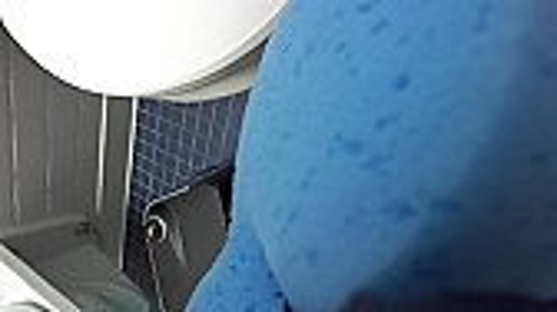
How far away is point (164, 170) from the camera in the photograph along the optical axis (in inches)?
38.30

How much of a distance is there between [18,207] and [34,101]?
12.02 inches

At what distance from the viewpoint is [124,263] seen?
1.191 meters

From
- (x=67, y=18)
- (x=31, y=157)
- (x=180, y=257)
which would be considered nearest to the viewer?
(x=67, y=18)

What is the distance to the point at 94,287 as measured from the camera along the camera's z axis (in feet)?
2.684

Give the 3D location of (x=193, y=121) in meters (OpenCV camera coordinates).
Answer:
(-0.230, -0.113, 0.871)

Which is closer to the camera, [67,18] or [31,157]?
[67,18]

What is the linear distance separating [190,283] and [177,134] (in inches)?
19.31

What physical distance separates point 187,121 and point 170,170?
0.188 metres

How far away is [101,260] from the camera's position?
97.8 centimetres

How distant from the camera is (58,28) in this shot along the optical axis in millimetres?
335

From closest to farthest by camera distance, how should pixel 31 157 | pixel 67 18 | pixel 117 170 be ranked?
pixel 67 18 → pixel 31 157 → pixel 117 170

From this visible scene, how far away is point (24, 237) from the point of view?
81.6 centimetres

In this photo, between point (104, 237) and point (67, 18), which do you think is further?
point (104, 237)

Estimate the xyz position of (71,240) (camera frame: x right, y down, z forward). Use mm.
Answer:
(-653, 269, 944)

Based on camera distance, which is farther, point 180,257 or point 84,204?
point 84,204

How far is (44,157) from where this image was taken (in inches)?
31.86

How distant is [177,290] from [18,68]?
643mm

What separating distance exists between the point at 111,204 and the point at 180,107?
1.534 ft

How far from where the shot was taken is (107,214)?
1046 millimetres

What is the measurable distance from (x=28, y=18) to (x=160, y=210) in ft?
1.215

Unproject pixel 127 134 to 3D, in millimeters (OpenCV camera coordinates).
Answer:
(-492, -83, 995)

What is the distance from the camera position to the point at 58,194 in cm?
87.9
